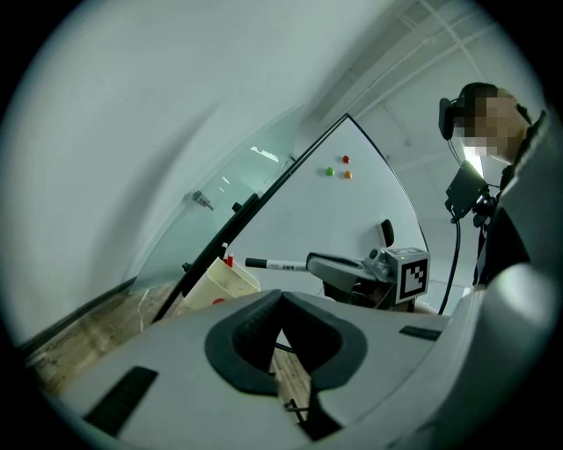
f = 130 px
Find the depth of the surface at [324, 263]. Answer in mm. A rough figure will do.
roughly 183 millimetres
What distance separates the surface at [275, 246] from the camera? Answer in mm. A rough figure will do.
roughly 336 millimetres
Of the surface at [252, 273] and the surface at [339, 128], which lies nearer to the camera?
the surface at [252, 273]
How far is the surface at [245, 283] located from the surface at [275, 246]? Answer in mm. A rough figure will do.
roughly 118 millimetres
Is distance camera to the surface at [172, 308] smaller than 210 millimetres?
nope
